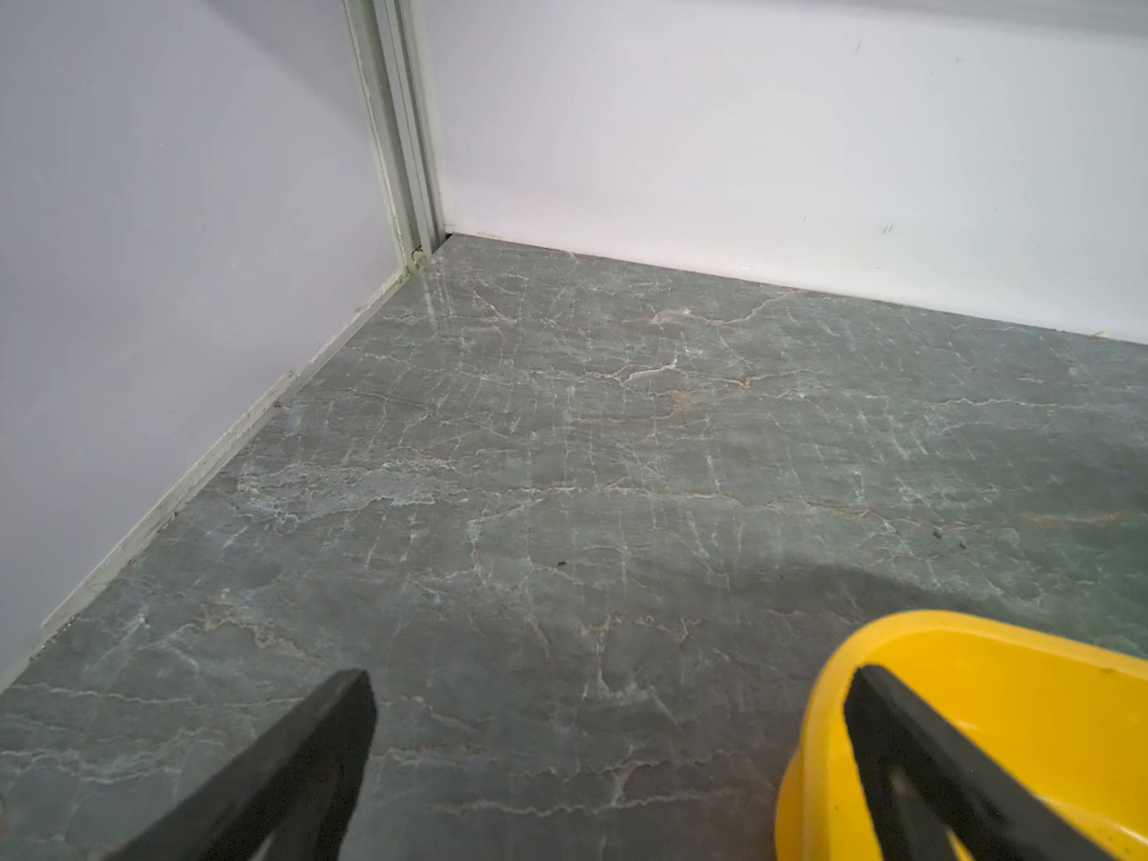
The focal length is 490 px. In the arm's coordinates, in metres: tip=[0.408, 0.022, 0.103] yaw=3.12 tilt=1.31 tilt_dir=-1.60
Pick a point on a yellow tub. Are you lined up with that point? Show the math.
Yellow tub: at (1138, 745)
Where the gripper would land if lowered vertically: (579, 822)
Gap right in the picture: about 0.161 m
Gap up in the picture: about 0.008 m
Picture right, in the arm's axes = (cos(yaw), sin(yaw)) = (cos(3.12), sin(3.12)) = (-1.000, 0.022)
Picture up, in the arm's axes = (-sin(yaw), cos(yaw)) = (-0.022, -1.000)
Move = gap right * picture right + gap up * picture up = 0.161 * (-1.000, 0.022) + 0.008 * (-0.022, -1.000) = (-0.161, -0.004) m
Goal = tip + move = (0.408, 0.022) + (-0.161, -0.004) = (0.247, 0.018) m
Distance to move = sqrt((-0.161)^2 + (-0.004)^2) = 0.161 m
Lined up (within 0.02 m)? 0.161 >= 0.02, so no
